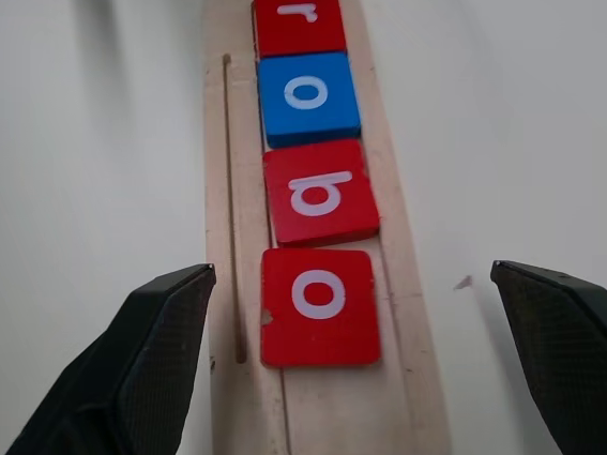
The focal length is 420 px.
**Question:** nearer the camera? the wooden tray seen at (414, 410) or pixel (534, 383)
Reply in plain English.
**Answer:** Pixel (534, 383) is nearer the lens.

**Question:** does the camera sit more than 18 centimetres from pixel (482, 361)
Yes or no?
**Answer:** no

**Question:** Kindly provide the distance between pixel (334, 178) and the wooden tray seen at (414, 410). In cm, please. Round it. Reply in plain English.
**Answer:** ~7 centimetres

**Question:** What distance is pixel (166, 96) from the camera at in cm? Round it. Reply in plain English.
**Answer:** The camera is 15 centimetres from pixel (166, 96).

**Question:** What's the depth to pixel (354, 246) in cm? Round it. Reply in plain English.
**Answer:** Around 13 centimetres.

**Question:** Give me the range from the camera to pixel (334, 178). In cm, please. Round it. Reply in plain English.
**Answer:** It's about 13 centimetres away.

